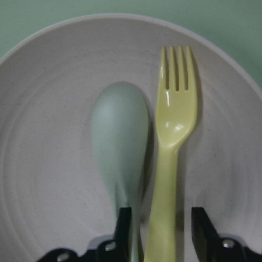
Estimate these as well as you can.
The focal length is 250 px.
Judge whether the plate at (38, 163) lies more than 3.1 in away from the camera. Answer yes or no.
Yes.
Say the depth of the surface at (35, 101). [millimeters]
169 mm.
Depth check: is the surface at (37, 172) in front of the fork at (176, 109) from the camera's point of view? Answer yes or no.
No.
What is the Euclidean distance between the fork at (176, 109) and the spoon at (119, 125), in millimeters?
37 mm.
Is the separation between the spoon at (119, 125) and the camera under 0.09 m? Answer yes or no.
No.
